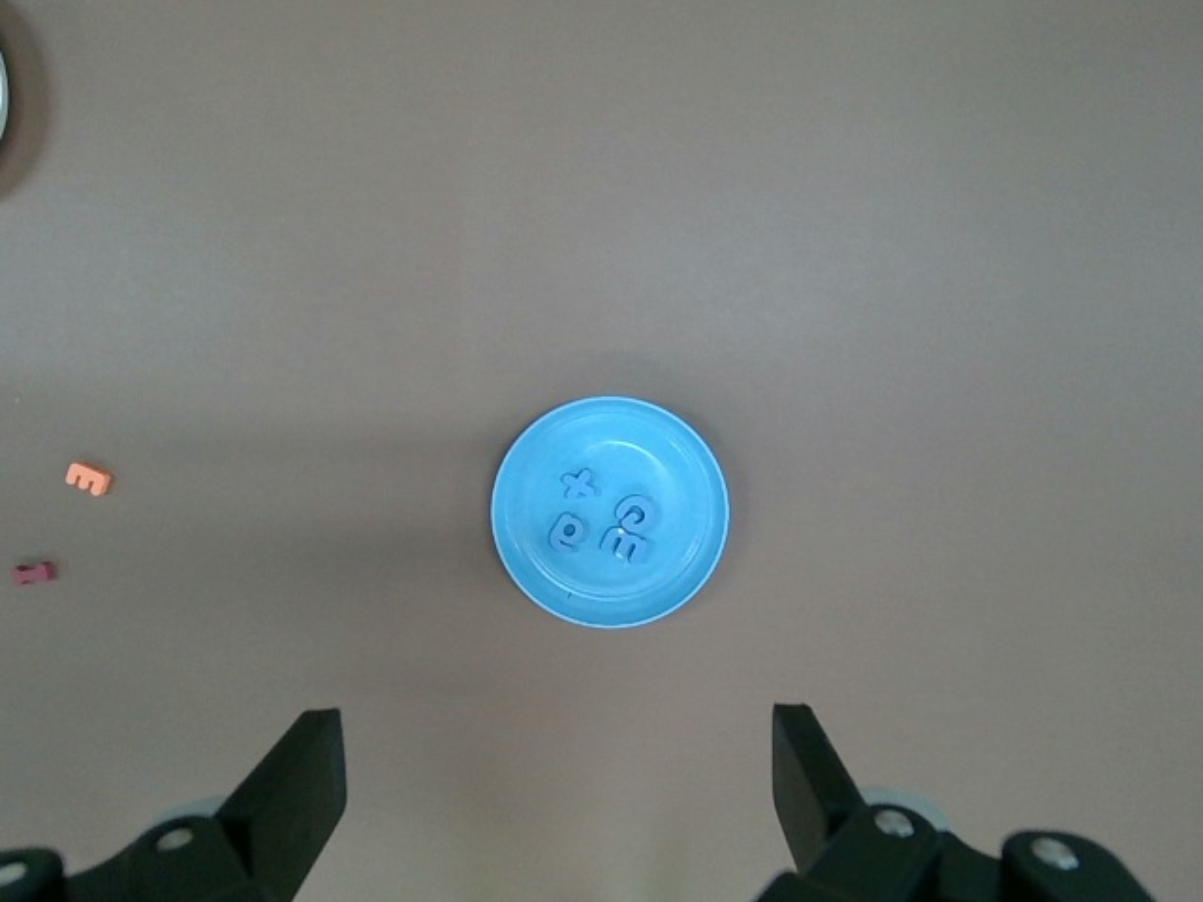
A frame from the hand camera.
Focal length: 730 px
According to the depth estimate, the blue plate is 0.625 m from the camera.
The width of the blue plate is 0.197 m.
